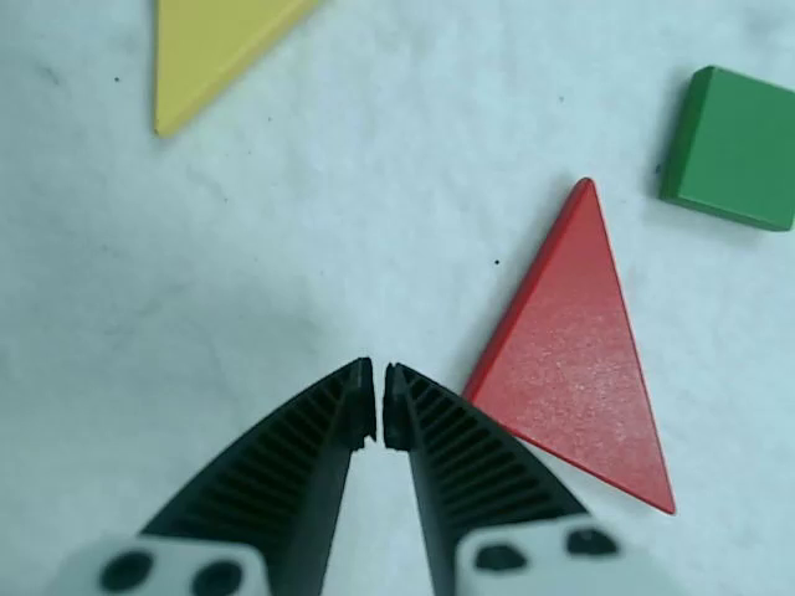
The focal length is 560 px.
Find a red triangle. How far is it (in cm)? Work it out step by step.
Location: (578, 359)
Edges: (464, 387), (635, 344)
Size in pixels = sqrt((635 - 464)^2 + (387 - 344)^2) = 176 px
Actual size: about 4.5 cm
Depth = focal length * actual size / size in pixels = 560 * 4.5 / 176 = 14.3 cm
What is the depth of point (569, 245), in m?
0.139
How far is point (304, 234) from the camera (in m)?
0.142
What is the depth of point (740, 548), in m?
0.157
